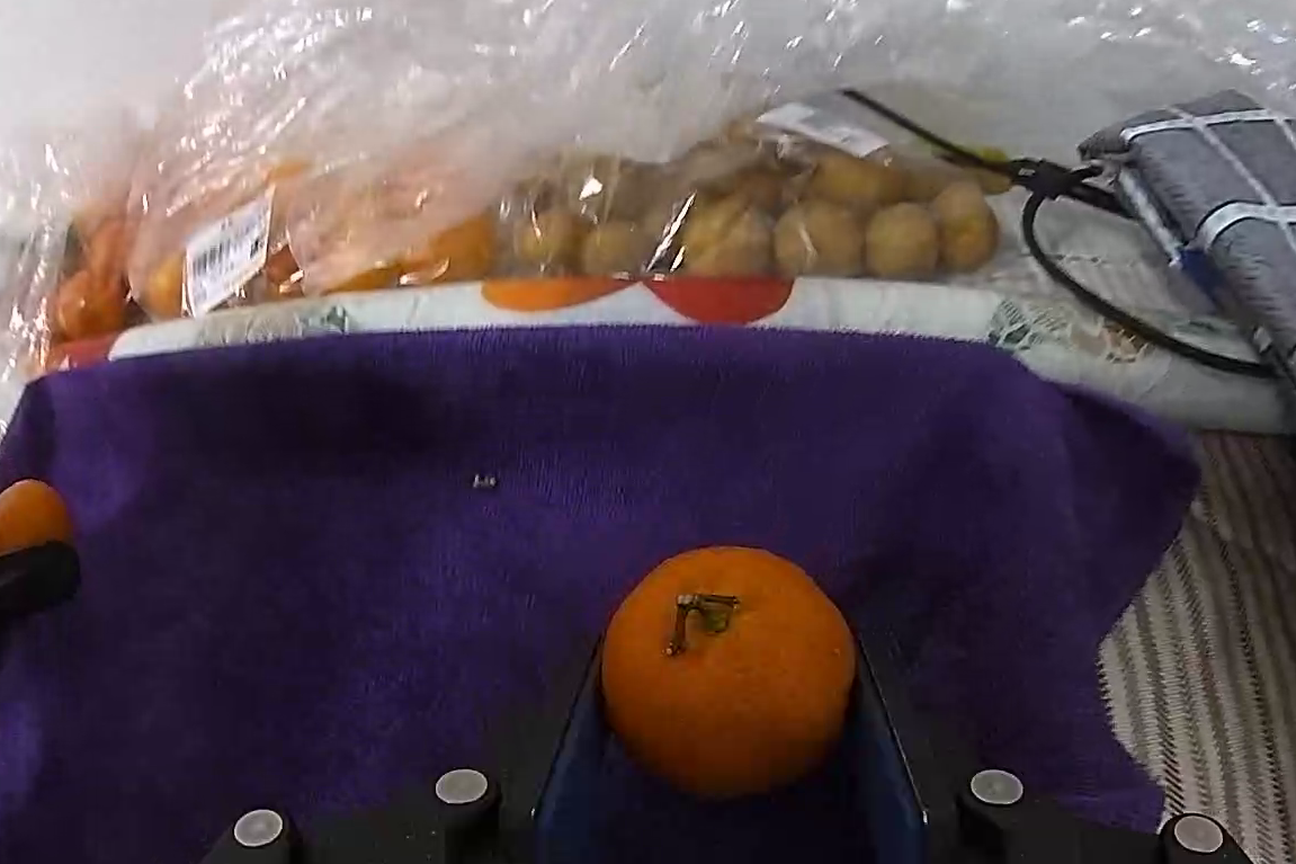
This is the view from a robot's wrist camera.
Q: What would you say the width of the smaller orange at pixel [724, 655] is?
[1] 6.4 centimeters
[2] 3.9 centimeters
[3] 2.3 centimeters
[4] 1.4 centimeters
A: 2
Q: As seen in the photo, which lies farther from the camera: the smaller orange at pixel [724, 655] or the grey checked cloth?
[1] the smaller orange
[2] the grey checked cloth
A: 2
Q: Depth of the purple towel from the viewer?
[1] 8.3 centimeters
[2] 2.4 centimeters
[3] 4.5 centimeters
[4] 15.3 centimeters
A: 4
